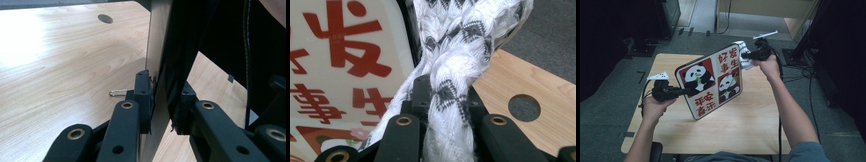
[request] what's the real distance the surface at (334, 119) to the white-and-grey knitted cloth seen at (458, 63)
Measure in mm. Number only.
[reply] 136
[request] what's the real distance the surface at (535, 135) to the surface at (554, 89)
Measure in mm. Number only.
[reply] 91
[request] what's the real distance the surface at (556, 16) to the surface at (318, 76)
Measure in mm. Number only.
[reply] 1442
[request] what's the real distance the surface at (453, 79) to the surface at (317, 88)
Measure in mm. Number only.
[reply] 116
